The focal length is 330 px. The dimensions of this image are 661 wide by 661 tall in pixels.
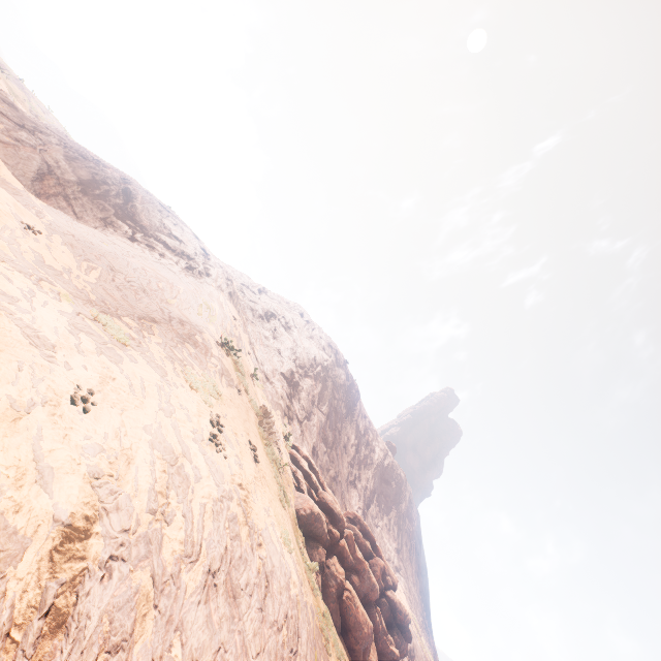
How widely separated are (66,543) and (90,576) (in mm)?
492

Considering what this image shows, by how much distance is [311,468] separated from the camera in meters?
20.5

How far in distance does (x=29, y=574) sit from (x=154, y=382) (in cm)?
474

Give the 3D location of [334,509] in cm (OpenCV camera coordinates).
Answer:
(19, 956, 1764)

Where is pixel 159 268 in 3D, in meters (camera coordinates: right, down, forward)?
(-8.34, -3.05, 16.12)

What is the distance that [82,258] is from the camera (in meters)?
11.3

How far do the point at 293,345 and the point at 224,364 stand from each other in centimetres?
1849

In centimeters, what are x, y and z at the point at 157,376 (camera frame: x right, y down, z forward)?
(-416, 110, 794)

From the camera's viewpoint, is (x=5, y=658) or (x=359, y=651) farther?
(x=359, y=651)

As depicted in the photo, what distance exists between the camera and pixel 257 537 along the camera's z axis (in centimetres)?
789

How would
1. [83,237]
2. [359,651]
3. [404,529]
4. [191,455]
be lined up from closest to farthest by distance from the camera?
[191,455] → [83,237] → [359,651] → [404,529]

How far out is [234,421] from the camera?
10.9m

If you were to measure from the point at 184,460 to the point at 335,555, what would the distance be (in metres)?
13.7

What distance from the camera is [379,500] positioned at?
2072 inches

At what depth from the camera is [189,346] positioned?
1229 centimetres

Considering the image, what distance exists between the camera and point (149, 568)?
182 inches

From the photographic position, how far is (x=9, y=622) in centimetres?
285

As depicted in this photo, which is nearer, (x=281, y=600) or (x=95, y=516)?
(x=95, y=516)

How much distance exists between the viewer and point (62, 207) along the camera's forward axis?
55.7 ft

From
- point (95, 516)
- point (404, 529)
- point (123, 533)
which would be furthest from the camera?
point (404, 529)

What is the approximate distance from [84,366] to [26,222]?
7.16 m

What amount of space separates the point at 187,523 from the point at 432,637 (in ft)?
221

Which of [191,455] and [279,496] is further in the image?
[279,496]
